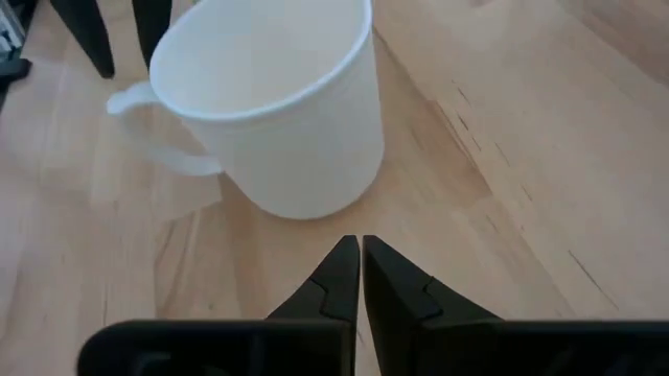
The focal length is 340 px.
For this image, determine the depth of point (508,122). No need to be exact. 19 cm
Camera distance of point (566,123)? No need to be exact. 18 cm
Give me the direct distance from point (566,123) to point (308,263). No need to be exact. 16 cm
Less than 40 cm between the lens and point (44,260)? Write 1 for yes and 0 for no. 1
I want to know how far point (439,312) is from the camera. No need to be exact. 6 cm
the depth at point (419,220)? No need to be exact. 17 cm
